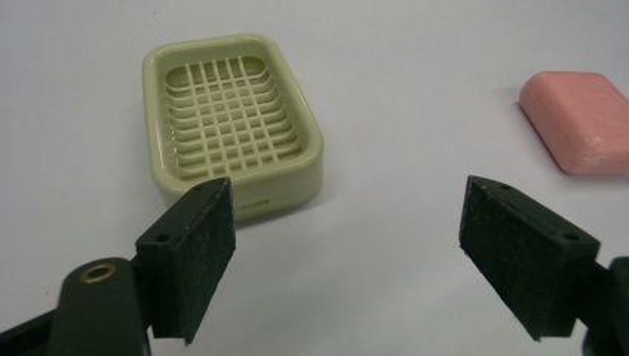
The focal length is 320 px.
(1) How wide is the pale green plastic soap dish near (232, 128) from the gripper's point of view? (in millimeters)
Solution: 83 millimeters.
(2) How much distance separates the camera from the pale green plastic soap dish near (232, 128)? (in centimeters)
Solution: 18.7 centimeters.
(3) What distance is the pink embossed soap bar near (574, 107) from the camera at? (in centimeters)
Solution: 20.2 centimeters.
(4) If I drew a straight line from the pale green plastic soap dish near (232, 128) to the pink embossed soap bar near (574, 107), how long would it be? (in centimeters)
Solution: 21.3 centimeters.
